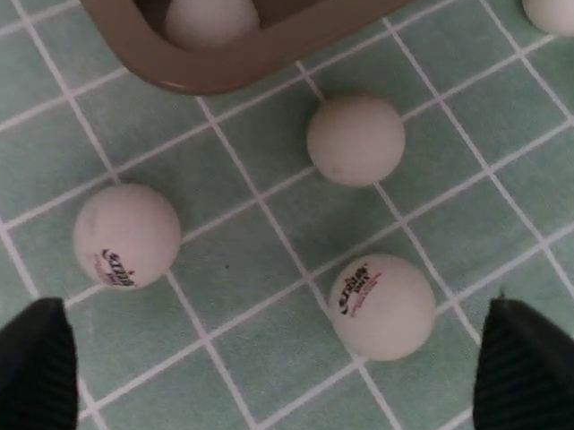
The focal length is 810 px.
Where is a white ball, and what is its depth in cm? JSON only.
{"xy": [383, 303], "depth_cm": 29.3}
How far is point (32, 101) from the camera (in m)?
0.34
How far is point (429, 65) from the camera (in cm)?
37.0
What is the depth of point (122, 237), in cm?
28.6
